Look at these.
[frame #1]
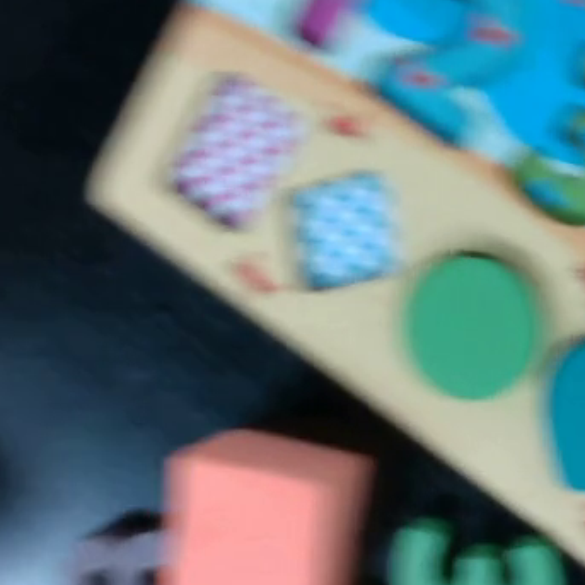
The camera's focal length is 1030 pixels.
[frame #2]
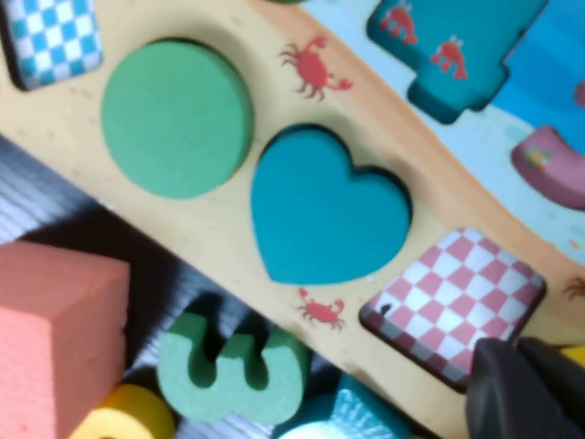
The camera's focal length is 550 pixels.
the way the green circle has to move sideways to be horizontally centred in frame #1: left.
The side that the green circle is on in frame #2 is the left.
